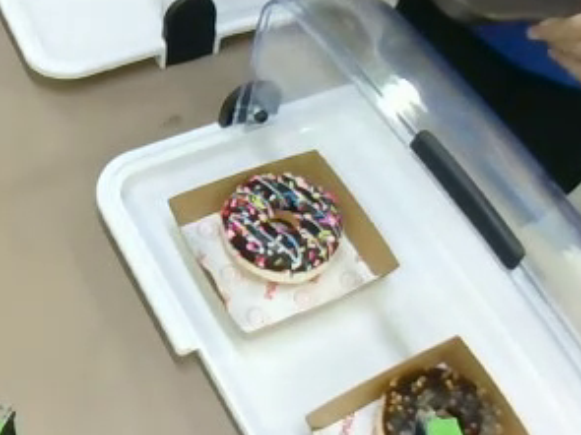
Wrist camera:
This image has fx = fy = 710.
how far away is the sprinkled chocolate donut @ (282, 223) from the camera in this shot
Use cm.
The camera is 54.4 cm from the sprinkled chocolate donut @ (282, 223).
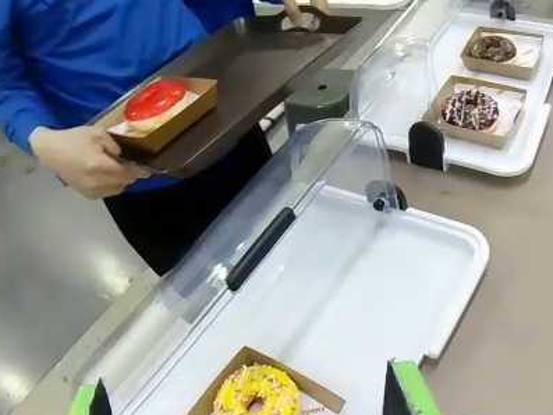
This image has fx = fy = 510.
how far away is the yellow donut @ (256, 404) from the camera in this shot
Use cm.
The camera is 52.2 cm from the yellow donut @ (256, 404).
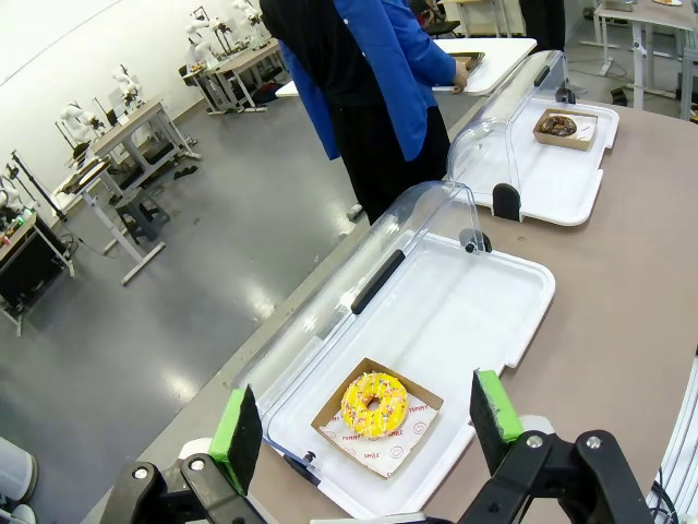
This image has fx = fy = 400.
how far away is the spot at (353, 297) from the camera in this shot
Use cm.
The camera is 44.4 cm from the spot at (353, 297).
